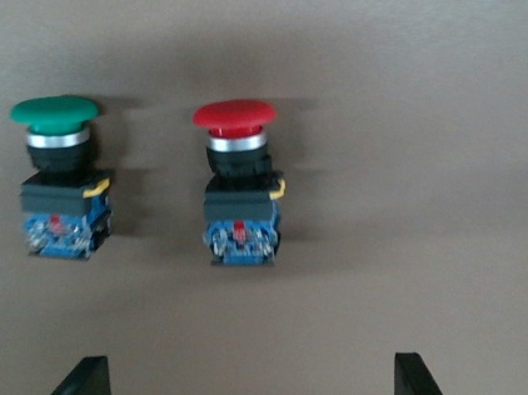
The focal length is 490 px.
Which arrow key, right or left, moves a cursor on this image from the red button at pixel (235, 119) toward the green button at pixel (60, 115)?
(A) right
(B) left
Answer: B
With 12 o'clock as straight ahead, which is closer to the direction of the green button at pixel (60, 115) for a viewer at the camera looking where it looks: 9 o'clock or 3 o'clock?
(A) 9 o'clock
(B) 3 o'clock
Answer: A
